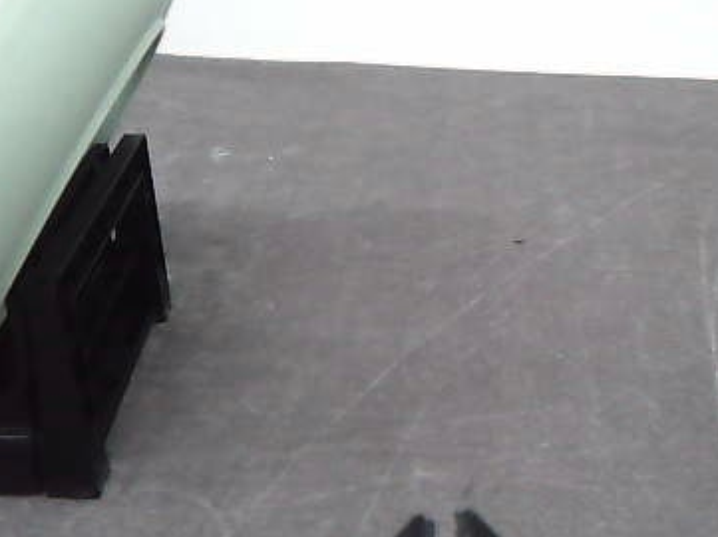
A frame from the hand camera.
Operator: Measure how far point 259,524 and point 478,422 are from each other. (Unit: mm)
Robot: Estimated: 89 mm.
Operator: Is the gap between the camera and point 259,524 smaller than 200 mm?
Robot: no
Operator: Depth to point 478,422, please. (Unit: mm)
Robot: 324 mm from the camera.
Operator: What's the z-distance of point 619,285 from the camera (mm)?
Robot: 412 mm or so.
